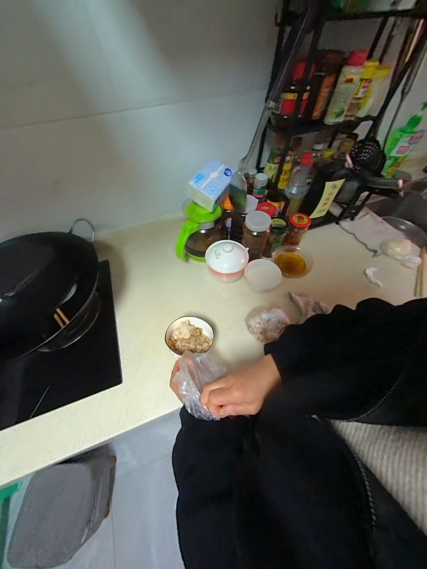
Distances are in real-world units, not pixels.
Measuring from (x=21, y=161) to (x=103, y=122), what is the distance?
0.257 meters

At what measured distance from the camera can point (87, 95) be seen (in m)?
0.412

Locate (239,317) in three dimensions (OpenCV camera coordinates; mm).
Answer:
(76, 98, 567)

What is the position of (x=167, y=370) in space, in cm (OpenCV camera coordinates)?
(-11.7, 22.0, 49.2)

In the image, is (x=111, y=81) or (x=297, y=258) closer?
(x=111, y=81)

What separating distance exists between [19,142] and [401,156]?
125.5 centimetres

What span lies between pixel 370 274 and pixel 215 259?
0.511 metres

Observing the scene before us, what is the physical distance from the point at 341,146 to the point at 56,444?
988mm

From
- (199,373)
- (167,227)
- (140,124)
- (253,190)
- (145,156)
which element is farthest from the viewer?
(167,227)

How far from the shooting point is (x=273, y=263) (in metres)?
0.589

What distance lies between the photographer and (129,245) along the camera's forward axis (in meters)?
0.674

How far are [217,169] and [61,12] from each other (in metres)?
0.373

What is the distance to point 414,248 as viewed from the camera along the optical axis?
24.60 inches

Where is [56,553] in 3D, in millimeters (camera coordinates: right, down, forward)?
(-541, 929, 664)

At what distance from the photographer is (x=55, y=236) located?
1.614 ft

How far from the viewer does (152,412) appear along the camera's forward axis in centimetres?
44.3

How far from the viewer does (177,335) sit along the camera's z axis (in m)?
0.469

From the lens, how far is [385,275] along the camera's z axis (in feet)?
2.011

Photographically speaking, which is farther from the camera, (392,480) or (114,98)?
(114,98)

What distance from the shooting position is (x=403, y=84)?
1.752 feet

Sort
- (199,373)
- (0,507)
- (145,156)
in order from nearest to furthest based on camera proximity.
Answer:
(199,373) → (145,156) → (0,507)

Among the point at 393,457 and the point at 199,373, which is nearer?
the point at 393,457

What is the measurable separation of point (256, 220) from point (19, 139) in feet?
2.048
